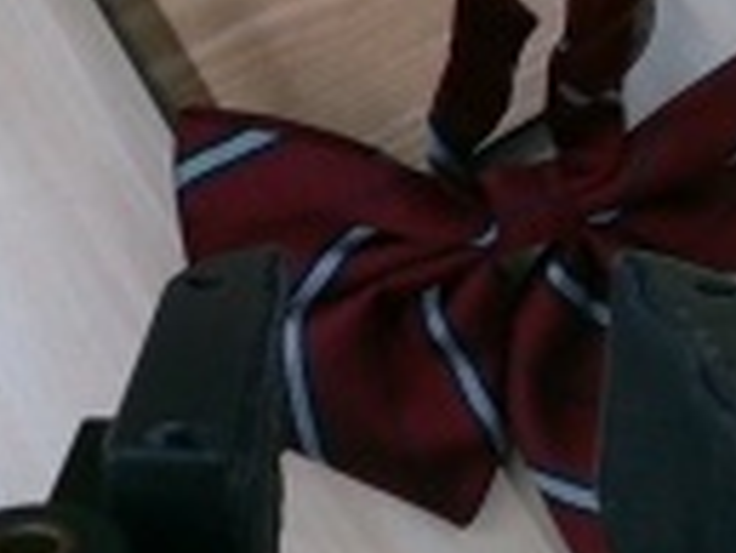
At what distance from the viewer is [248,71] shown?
0.888ft

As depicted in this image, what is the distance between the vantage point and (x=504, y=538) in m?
0.27

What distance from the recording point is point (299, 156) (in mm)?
220

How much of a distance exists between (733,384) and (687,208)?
17.2 cm

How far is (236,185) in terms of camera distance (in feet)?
0.73

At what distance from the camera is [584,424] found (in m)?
0.26

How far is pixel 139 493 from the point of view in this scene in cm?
7.4

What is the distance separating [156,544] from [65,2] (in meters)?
0.23

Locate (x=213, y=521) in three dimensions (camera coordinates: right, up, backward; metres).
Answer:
(-0.009, -0.015, -0.074)

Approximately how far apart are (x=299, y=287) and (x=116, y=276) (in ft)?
0.18

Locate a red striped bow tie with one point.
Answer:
[487,270]

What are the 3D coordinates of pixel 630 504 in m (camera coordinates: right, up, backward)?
(0.020, -0.018, -0.097)

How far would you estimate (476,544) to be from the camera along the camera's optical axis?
0.871 feet

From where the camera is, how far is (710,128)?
234 millimetres
